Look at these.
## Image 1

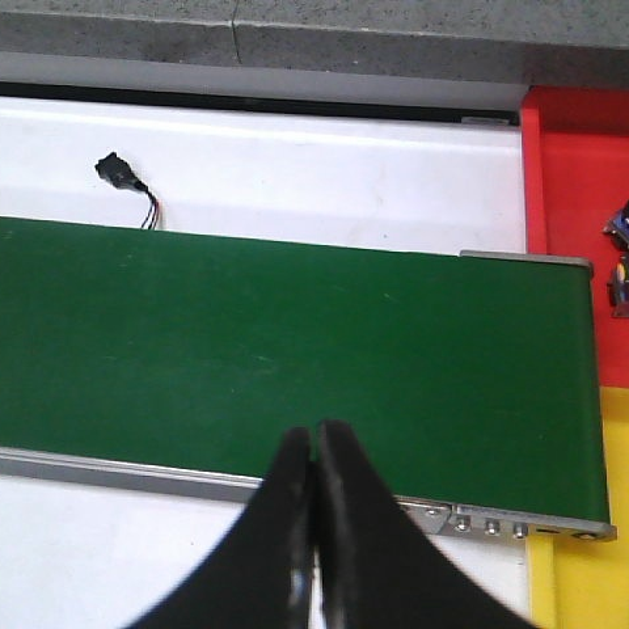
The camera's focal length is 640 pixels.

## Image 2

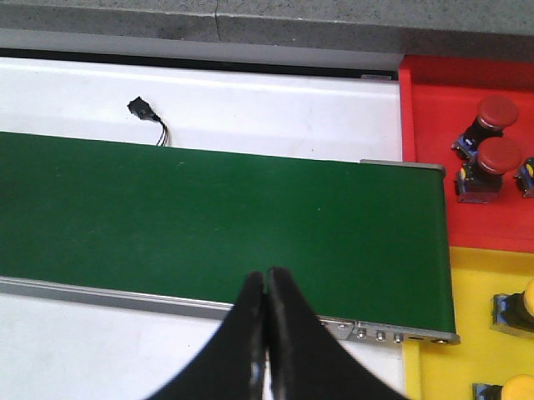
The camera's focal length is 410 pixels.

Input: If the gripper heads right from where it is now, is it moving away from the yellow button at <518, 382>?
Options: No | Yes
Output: No
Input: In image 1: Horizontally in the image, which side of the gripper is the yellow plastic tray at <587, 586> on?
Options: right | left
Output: right
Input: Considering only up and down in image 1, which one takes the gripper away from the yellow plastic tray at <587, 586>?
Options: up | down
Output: up
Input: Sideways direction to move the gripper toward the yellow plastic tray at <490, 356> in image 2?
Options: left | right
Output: right
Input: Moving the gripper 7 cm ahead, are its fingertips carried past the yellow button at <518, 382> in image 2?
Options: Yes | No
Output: No
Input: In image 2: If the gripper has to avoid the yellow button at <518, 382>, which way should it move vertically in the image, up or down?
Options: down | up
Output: up
